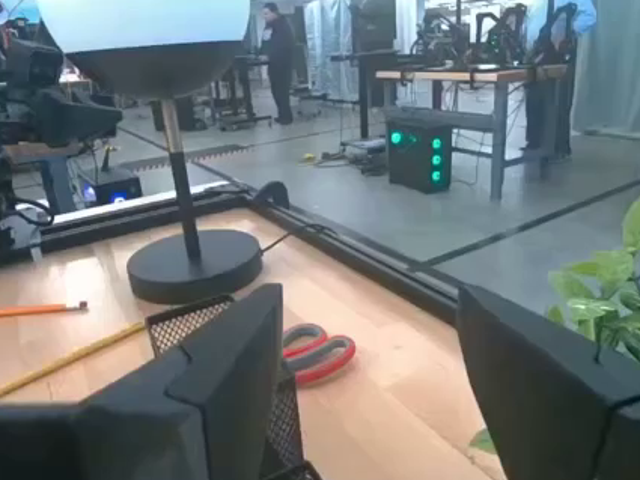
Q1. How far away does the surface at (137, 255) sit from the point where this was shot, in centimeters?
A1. Looks like 58.2 cm.

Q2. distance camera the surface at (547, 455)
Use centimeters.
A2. It's roughly 7.7 cm from the lens.

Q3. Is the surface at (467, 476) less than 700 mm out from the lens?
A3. yes

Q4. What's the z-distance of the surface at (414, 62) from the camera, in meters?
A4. Depth: 3.434 m.

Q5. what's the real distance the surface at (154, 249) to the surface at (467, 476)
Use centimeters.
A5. About 43.8 cm apart.

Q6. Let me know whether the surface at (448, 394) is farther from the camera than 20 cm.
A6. yes

